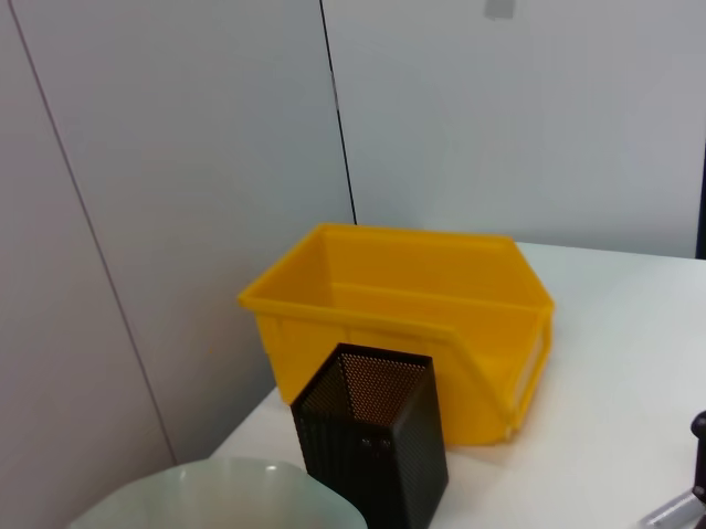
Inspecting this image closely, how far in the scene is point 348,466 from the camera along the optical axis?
41.8 cm

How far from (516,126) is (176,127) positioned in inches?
15.14

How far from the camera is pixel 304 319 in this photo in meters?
0.510

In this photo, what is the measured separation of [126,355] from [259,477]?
0.157 m

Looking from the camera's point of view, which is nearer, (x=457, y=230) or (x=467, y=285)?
(x=467, y=285)

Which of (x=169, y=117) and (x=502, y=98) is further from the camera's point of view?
(x=502, y=98)

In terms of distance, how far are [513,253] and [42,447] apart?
38.0 cm

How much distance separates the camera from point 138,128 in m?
0.524

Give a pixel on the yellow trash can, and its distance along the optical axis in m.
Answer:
(411, 324), 0.459 m

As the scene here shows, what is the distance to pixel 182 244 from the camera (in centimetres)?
57.8

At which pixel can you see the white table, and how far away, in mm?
(618,330), 619 mm

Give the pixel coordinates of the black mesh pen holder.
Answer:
[371,434]

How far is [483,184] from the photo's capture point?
805 mm

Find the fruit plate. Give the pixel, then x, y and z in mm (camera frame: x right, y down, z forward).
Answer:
(222,496), at (-88, 157, 455)

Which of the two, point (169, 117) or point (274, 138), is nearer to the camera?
point (169, 117)

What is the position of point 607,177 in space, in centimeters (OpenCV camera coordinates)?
(27.8, -9.6, 74.6)

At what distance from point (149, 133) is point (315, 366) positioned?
0.747 ft

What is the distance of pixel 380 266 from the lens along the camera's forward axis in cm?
61.2

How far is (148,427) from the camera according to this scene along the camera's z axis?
55.9 centimetres

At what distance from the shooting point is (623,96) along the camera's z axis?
0.700m

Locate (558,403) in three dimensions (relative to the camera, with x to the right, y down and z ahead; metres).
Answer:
(0.165, 0.112, 0.545)
